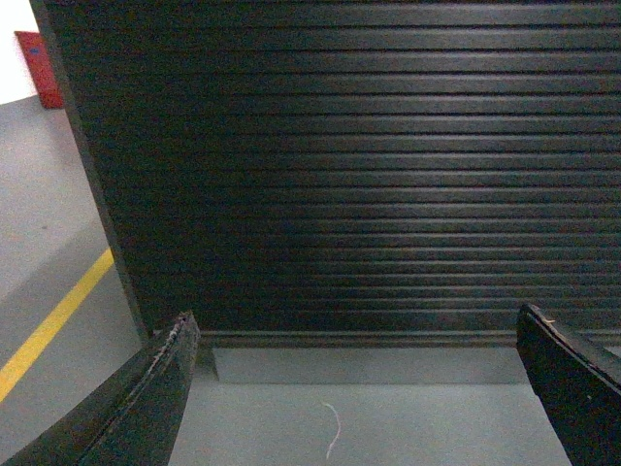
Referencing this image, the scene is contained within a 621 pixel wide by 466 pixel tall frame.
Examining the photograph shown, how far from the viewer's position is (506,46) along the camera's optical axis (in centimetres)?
41.7

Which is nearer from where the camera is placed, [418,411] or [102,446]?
[102,446]

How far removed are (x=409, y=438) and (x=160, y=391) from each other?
0.67m

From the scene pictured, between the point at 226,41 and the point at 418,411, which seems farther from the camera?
the point at 418,411

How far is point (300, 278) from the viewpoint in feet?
1.89

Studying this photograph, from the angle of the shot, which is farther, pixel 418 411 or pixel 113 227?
pixel 418 411

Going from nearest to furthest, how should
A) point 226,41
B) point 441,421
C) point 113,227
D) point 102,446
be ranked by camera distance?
point 102,446
point 226,41
point 113,227
point 441,421

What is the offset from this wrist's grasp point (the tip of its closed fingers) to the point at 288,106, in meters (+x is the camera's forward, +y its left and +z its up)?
(0.351, 0.045, 0.177)

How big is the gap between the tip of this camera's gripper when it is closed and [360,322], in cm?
53.5

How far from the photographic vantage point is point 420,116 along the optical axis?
458 mm

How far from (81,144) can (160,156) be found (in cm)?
9.6

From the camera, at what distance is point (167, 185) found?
506 mm

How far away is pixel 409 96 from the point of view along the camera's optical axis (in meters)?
0.45

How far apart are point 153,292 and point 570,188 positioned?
23.65 inches

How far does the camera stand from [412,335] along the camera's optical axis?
0.64 metres

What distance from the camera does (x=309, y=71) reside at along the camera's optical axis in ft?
1.42

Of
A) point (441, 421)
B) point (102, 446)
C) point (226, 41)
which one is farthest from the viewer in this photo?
point (441, 421)

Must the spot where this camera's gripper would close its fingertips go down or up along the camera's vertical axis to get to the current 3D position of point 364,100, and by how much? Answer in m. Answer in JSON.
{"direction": "up", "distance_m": 0.182}

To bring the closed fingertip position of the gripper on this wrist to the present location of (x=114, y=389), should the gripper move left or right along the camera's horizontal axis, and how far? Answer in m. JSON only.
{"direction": "left", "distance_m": 0.047}

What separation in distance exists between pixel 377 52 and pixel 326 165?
0.452 feet

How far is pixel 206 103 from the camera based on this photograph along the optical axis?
0.46 m

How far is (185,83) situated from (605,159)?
0.51 metres

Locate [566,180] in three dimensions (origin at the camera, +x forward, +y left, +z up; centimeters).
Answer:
(49.0, -30.9, 7.5)

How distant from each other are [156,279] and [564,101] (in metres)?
0.58

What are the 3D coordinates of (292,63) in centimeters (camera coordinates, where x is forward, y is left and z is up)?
(43.1, 3.0, 19.5)

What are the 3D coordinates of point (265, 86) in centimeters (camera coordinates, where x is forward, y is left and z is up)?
(44.3, 6.2, 17.4)

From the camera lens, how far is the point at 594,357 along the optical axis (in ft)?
0.25
